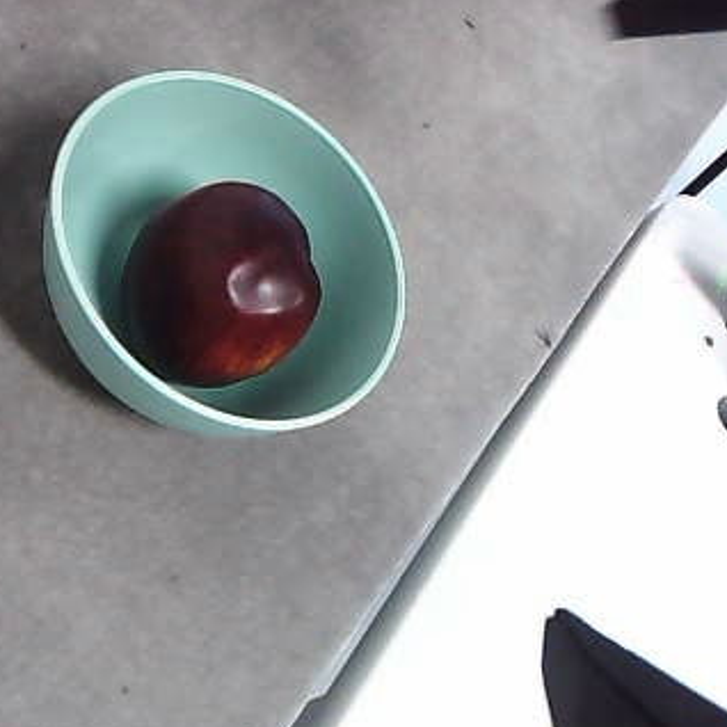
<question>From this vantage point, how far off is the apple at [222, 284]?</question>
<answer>~311 mm</answer>
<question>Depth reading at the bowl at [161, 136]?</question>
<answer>~346 mm</answer>
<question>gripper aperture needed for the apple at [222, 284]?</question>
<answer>~62 mm</answer>
